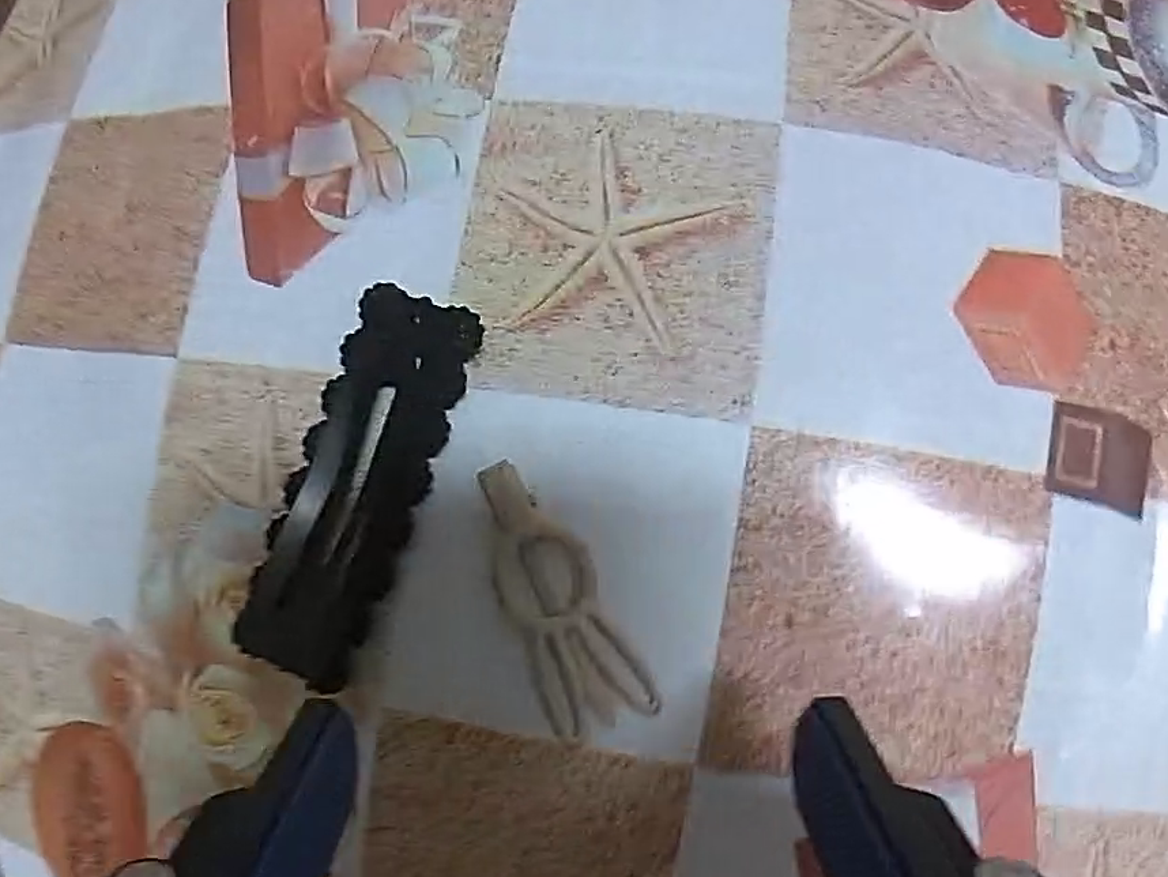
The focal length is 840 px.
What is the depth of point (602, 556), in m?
0.16
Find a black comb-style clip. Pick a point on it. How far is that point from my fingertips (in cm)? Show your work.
Where the fingertips would meet: at (579, 733), depth ≈ 12.9 cm
Black comb-style clip: at (339, 535), depth ≈ 16.2 cm
Forward = object depth − fingertip depth = 16.2 − 12.9 = 3.3 cm
Right of the fingertips ≈ -4.7 cm
Down from the fingertips ≈ -3.0 cm
Total distance = √(forward² + right² + down²) = √(3.3² + (-4.7)² + (-3.0)²) = 6.5 cm
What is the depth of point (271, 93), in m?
0.18
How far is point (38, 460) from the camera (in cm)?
18.0
